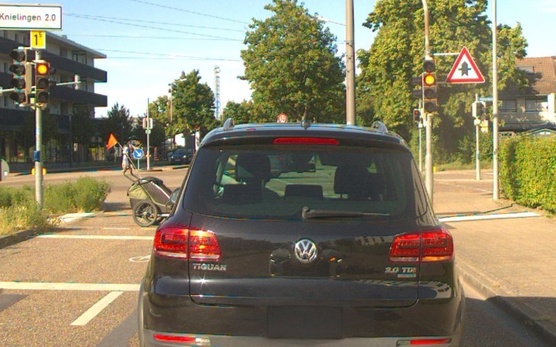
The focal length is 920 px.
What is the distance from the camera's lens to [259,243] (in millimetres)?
4683

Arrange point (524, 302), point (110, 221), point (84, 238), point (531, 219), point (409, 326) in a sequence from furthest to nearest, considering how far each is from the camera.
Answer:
1. point (110, 221)
2. point (531, 219)
3. point (84, 238)
4. point (524, 302)
5. point (409, 326)

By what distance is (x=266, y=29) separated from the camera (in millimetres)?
68025

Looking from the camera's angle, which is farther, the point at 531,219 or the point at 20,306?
the point at 531,219

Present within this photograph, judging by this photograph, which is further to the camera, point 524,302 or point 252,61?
point 252,61

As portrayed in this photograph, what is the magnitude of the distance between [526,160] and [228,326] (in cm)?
1696

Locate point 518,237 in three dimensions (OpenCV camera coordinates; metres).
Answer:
(3.82, 0.97, 14.54)

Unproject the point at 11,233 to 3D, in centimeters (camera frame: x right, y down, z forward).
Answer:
(-425, 91, 1498)

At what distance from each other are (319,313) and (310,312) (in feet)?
0.38

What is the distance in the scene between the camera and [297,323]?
4.61 meters

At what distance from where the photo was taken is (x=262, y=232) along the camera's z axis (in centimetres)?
468

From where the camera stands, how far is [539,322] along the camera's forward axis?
309 inches

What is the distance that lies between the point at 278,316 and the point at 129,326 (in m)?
3.53

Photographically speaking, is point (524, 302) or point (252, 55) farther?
point (252, 55)

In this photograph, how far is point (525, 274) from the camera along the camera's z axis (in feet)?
34.4

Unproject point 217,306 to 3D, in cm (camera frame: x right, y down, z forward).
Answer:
(-30, 64, 464)

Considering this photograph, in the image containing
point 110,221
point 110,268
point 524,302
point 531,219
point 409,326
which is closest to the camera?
point 409,326

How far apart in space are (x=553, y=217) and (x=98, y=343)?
12.8 m

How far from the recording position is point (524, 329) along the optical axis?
802cm

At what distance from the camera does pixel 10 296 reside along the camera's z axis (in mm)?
9492

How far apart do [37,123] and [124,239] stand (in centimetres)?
6196

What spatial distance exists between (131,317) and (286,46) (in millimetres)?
59638

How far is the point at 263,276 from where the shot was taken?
15.6ft
